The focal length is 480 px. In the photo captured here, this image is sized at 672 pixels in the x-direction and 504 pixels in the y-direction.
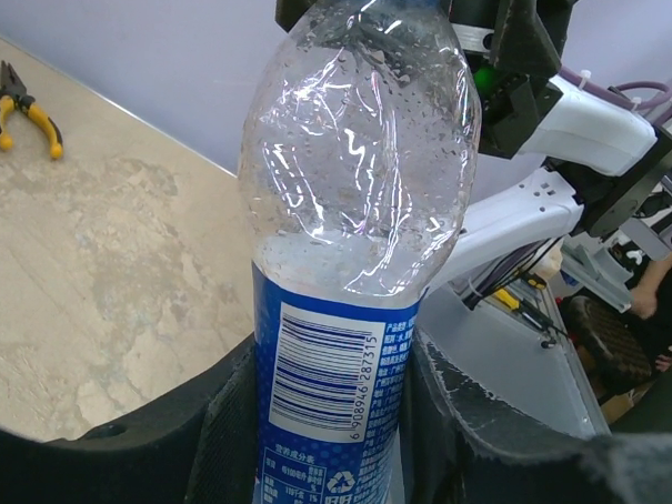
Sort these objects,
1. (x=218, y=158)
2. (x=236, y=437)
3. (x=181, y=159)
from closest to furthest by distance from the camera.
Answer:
1. (x=236, y=437)
2. (x=181, y=159)
3. (x=218, y=158)

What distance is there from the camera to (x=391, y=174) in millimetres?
108

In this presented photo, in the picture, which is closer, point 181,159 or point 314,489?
point 314,489

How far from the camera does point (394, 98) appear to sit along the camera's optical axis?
111 millimetres

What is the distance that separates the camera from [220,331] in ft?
1.58

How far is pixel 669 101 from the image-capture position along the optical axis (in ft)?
1.97

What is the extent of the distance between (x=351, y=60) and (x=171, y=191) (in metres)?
0.52

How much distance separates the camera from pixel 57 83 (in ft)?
2.01

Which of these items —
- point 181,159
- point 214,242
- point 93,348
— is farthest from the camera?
point 181,159

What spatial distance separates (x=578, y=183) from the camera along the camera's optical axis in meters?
0.44

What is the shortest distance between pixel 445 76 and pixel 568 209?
37.5 cm

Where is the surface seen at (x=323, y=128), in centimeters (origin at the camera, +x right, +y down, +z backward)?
(-0.3, -2.8, -11.1)

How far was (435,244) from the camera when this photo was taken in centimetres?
11.0

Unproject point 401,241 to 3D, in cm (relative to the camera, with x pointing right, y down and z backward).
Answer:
(1.5, -0.2, -10.7)

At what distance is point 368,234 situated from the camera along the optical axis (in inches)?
4.17

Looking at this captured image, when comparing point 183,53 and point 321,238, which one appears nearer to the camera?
point 321,238

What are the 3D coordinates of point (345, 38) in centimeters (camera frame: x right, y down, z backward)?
(0.3, -5.1, -11.5)

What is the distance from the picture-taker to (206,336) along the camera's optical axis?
46.8cm

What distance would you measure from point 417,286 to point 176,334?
386 mm

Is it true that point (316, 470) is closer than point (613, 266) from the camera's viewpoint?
Yes

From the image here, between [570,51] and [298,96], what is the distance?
0.61 meters

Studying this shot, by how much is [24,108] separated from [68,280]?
0.762 feet

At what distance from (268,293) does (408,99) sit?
0.06 m
